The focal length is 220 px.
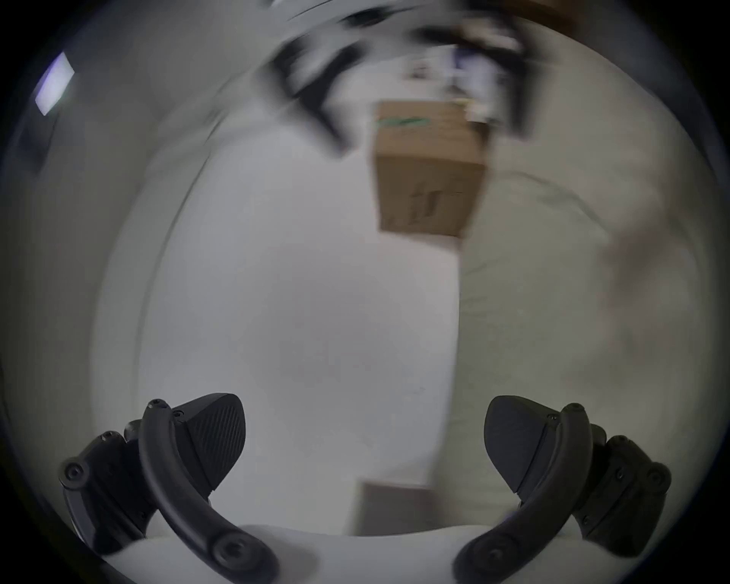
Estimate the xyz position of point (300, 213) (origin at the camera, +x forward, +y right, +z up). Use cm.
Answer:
(138.5, -44.7, 54.5)

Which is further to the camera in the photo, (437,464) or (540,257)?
(437,464)

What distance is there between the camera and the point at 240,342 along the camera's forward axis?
3.894ft

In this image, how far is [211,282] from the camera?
4.326 feet

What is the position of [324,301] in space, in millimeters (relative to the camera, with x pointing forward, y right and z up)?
(1212, -230, -50)

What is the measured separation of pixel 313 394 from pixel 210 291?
1.031 meters

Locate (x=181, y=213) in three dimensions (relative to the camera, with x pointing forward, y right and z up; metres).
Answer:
(1.594, -1.900, 0.824)

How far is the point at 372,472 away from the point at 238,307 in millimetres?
1297

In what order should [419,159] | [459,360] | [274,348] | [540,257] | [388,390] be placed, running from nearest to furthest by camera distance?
[540,257]
[419,159]
[459,360]
[388,390]
[274,348]

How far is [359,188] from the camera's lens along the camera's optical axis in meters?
1.399

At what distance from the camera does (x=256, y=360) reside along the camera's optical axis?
1152 mm

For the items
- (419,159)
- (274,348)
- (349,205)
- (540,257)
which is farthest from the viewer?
(349,205)

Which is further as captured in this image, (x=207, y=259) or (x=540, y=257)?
(x=207, y=259)

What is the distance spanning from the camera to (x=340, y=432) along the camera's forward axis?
102.2cm

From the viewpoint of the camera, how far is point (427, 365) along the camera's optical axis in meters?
1.076

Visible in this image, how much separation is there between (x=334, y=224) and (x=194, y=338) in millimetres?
1293

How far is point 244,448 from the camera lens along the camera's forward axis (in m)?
1.011

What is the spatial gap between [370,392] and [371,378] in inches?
3.13

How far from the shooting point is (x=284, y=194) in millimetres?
1454

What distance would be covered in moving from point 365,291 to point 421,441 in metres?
0.908

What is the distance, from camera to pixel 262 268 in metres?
1.302

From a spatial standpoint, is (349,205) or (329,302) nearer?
(329,302)

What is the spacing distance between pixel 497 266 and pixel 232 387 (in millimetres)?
1545
